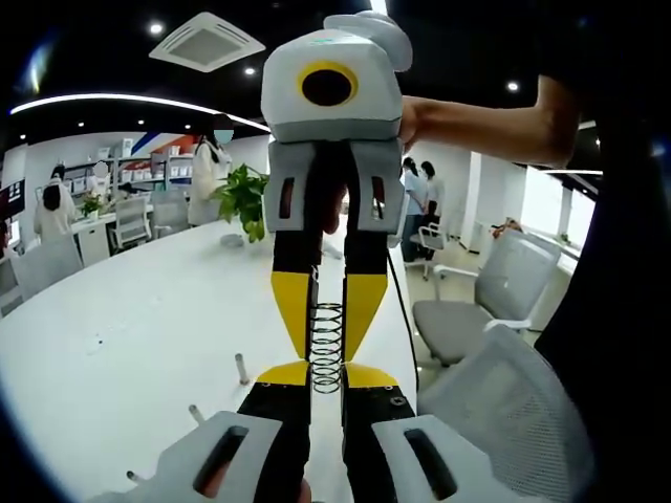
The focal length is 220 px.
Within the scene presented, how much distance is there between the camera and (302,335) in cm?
10.7

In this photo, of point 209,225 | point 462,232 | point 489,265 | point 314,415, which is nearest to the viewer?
point 314,415

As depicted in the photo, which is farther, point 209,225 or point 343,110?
point 209,225

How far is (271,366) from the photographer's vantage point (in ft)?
1.065

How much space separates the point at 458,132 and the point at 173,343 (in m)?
0.538

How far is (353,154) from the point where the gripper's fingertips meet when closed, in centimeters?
12.3

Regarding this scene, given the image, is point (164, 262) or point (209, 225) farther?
point (209, 225)

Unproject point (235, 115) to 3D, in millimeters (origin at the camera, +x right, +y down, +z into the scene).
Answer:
(-2351, -3606, 4254)

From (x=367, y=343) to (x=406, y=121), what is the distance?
0.371 meters

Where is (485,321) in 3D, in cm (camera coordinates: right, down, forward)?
(82.4, 31.8, 93.1)

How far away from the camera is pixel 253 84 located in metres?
3.151

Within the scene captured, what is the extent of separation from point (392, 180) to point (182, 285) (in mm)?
629

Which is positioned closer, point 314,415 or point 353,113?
point 353,113

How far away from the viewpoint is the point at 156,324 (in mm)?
357

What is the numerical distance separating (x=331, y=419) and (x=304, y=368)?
0.216 metres

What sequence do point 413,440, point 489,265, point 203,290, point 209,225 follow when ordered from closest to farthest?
point 413,440 → point 203,290 → point 489,265 → point 209,225

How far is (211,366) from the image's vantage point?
299 mm

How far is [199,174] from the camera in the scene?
1.275 meters

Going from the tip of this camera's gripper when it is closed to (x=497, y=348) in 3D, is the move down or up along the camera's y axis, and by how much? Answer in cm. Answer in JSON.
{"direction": "down", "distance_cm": 4.8}

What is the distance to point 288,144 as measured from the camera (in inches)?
4.88

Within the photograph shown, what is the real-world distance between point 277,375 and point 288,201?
89 millimetres

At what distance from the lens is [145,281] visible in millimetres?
515

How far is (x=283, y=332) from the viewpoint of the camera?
0.413m

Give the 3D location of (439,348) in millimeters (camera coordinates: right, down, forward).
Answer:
(443, 353, 767)

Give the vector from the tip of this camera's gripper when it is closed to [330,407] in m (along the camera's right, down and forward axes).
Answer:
(-0.003, 0.145, 0.145)

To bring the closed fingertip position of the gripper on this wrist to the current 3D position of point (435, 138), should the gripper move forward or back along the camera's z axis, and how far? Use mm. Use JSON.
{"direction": "forward", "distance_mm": 68}

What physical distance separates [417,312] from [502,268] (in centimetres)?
55.2
